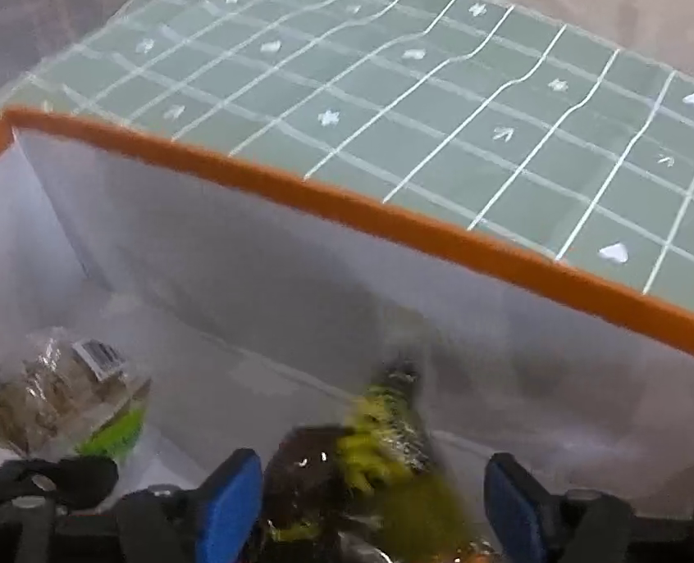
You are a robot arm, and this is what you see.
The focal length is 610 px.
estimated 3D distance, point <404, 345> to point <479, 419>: 0.042 metres
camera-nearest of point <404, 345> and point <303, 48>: point <404, 345>
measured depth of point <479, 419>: 0.211 metres
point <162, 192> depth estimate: 0.198 metres
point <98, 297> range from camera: 0.285 metres
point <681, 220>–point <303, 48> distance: 0.284 metres
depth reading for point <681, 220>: 0.312 metres
